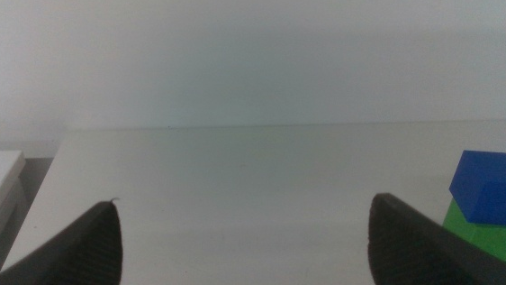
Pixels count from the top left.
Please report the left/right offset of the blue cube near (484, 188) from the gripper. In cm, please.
right 22.4
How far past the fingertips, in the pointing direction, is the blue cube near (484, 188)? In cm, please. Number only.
22.2
